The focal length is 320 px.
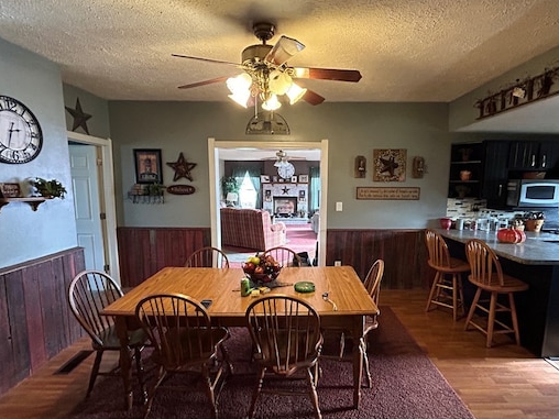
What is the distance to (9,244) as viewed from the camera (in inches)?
95.3

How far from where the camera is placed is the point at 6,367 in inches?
90.7

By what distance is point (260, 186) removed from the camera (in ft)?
36.7

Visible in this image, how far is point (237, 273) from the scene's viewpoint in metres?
2.68

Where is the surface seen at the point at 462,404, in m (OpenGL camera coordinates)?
(1.20, -1.27, -2.00)

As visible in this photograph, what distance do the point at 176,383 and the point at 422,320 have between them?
93.5 inches

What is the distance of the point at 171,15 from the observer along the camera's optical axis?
2.08 m

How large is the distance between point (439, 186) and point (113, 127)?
417cm

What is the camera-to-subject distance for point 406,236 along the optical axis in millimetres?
4112

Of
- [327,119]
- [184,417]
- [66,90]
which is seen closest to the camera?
[184,417]

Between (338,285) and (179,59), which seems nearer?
(338,285)

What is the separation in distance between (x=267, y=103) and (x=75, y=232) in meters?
2.18

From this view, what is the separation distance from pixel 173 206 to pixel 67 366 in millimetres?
2119

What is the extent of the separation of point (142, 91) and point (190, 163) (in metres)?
0.94

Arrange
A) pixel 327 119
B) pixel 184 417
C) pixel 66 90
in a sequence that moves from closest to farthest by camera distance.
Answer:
pixel 184 417, pixel 66 90, pixel 327 119

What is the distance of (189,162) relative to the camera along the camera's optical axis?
4159mm

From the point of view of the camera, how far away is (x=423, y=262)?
4.10 m

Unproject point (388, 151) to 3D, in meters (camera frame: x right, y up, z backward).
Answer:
(1.40, 0.74, -4.05)

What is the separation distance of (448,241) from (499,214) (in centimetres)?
92

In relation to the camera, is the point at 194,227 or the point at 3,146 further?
the point at 194,227

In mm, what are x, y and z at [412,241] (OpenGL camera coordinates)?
(1741, -420, -4110)

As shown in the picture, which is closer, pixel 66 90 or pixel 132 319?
pixel 132 319

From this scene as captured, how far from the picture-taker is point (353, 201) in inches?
163
